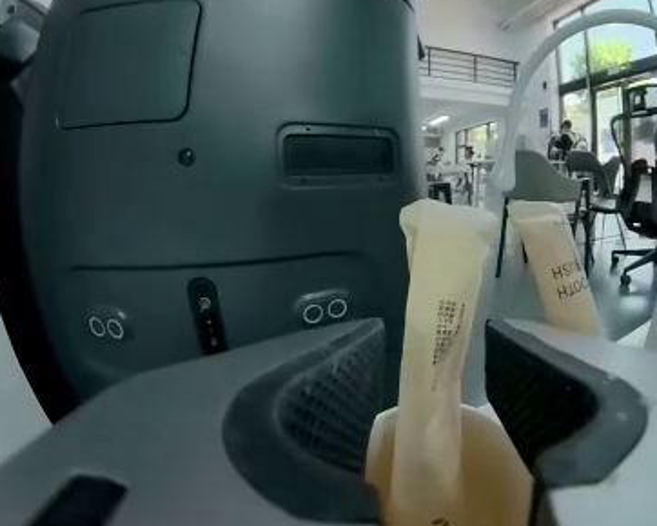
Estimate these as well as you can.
The camera sees pixel (603, 136) at a depth of 2900 millimeters.
The camera sees pixel (588, 80) at a depth of 2825 millimeters.
The camera sees pixel (438, 191) at a depth of 989 millimeters.
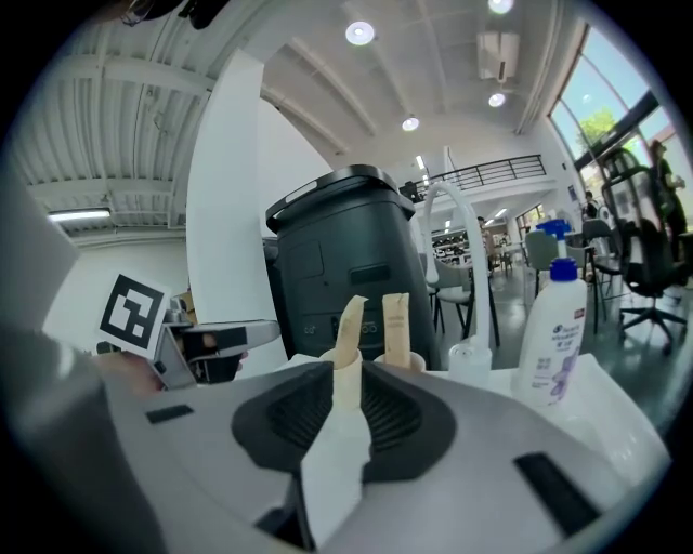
The camera sees pixel (301, 308) at a depth of 583 millimeters.
The camera sees pixel (455, 319) at a depth of 1525 millimeters.
The camera sees pixel (292, 193) at a depth of 473 millimeters.
